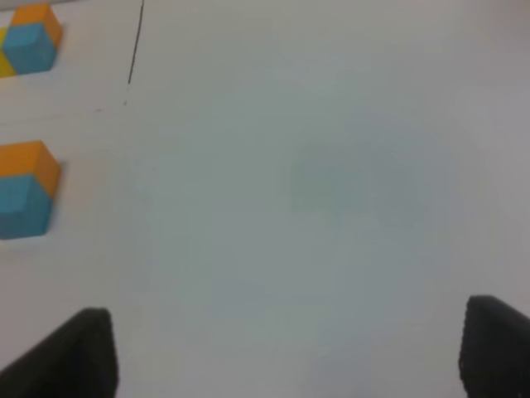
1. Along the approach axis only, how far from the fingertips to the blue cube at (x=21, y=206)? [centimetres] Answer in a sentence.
The along-axis distance from the fingertips to the blue cube at (x=21, y=206) works out to 28.4 cm.
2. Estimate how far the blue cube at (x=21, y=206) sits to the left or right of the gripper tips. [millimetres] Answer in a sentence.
The left-right offset of the blue cube at (x=21, y=206) with respect to the end effector is 203 mm to the left.
